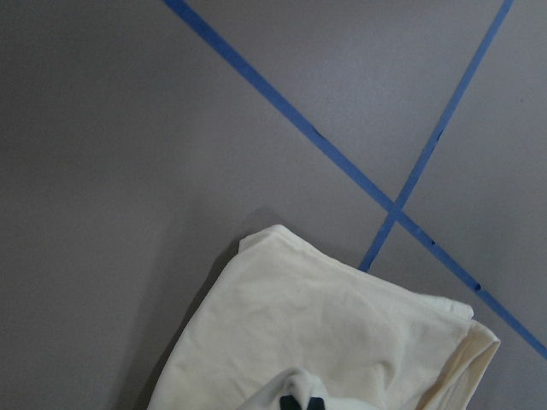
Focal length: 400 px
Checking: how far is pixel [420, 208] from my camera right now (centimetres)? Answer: Roughly 34.1 cm from the viewpoint.
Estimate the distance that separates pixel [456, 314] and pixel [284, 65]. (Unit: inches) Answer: Approximately 9.9 in.
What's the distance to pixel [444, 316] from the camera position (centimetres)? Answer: It's about 33.1 cm away.
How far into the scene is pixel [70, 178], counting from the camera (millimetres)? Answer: It's 227 mm away.
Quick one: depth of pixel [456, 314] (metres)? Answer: 0.343 m.
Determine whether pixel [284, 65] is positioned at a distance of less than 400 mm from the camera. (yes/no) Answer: yes
